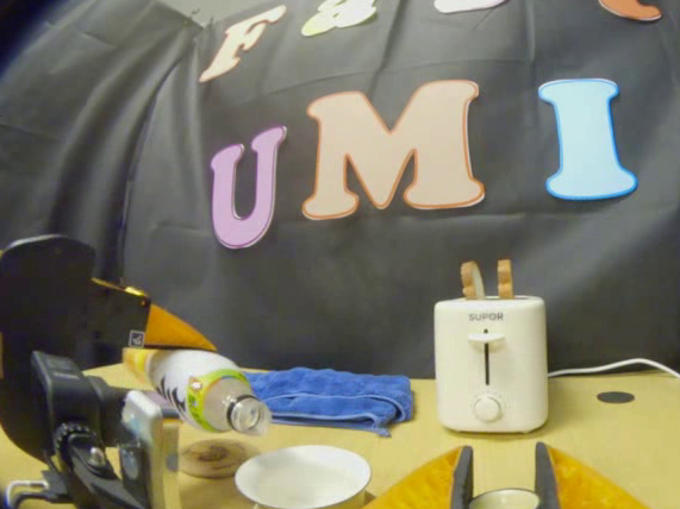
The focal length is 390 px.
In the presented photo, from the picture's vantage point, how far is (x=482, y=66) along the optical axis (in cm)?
73.5

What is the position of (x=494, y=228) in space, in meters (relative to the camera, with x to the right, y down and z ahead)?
(0.303, -0.061, 0.704)

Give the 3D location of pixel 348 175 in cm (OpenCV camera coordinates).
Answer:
(1.0, -19.7, 83.9)

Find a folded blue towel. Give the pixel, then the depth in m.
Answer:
[334,396], 0.510 m

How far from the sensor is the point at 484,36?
74.6cm

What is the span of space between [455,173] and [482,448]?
0.595 m

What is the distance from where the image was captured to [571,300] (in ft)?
1.957

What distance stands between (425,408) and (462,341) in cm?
18.9

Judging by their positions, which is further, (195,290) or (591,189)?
(195,290)

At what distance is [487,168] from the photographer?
717mm

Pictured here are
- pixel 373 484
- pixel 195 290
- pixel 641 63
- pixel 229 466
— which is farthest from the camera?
pixel 195 290

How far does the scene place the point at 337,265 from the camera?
2.766 ft

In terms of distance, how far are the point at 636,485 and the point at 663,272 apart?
52.1 centimetres

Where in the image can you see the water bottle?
(201, 390)

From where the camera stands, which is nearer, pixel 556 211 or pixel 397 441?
pixel 397 441

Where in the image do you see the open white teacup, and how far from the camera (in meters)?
(305,478), 0.221 meters

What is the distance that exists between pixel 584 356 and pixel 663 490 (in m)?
0.468

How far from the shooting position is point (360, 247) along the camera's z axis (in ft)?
2.692

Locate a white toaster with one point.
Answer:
[490,363]

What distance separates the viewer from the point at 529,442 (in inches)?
13.12

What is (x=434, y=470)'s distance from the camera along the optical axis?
0.109 meters
